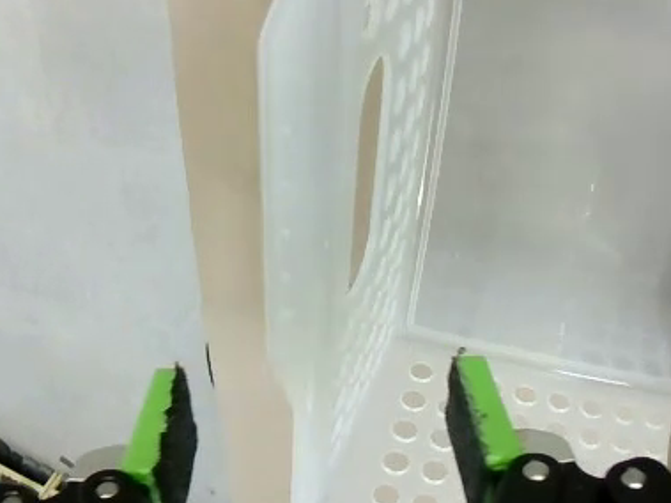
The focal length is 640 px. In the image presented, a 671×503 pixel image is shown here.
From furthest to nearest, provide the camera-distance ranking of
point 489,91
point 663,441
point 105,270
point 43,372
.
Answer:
point 43,372
point 105,270
point 663,441
point 489,91

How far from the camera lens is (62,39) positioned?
124.5cm

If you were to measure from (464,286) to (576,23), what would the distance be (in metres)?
0.090

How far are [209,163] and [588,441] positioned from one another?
0.153m

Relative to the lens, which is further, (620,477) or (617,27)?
(617,27)

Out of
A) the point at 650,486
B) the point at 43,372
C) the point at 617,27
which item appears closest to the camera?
the point at 650,486

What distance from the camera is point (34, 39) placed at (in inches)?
49.78

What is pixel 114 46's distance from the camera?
1.225m

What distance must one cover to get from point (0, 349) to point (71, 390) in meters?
0.319

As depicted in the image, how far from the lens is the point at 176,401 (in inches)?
5.22

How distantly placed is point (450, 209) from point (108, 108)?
1.293 metres

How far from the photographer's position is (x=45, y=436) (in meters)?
2.447

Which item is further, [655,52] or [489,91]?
[489,91]

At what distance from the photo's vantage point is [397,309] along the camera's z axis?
0.212 m

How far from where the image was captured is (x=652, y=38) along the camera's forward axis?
138 mm

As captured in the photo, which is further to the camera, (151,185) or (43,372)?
(43,372)

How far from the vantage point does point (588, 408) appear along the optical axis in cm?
20.2

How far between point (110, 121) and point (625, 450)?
4.421 feet

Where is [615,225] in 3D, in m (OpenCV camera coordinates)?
(0.080, -0.006, 0.173)

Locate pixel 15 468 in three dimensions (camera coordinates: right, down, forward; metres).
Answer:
(-1.568, 1.109, 2.797)

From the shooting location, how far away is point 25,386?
2.234 meters

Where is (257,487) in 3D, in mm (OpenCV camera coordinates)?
(-40, 125, 321)

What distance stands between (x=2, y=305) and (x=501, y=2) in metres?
2.149
